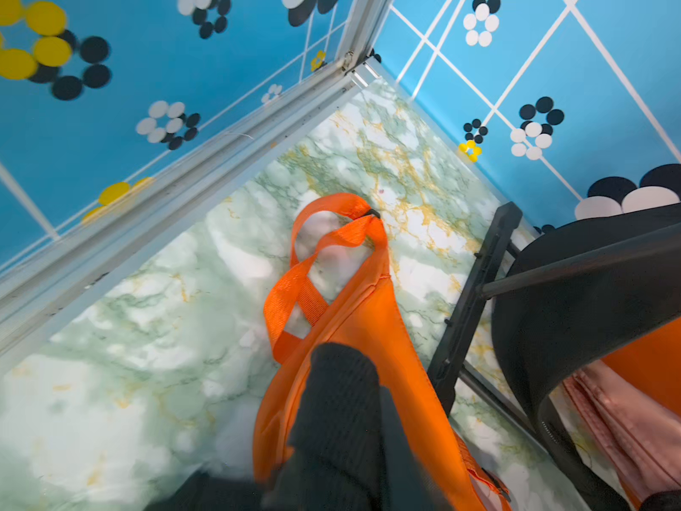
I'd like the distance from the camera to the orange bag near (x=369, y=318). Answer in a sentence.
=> That's 271 mm.
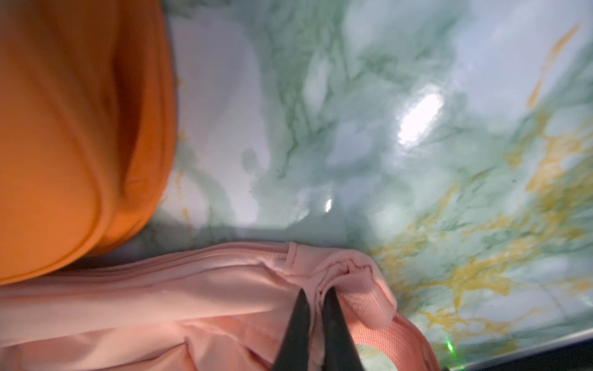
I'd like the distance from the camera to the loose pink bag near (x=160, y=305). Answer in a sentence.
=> That's 101 mm.
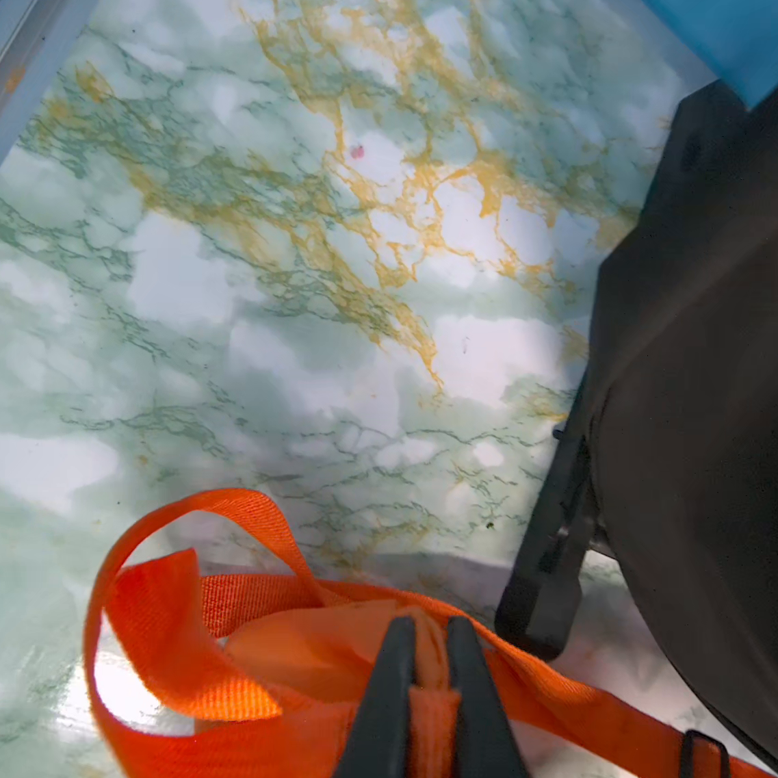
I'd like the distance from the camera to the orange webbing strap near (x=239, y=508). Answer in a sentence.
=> That's 194 mm.
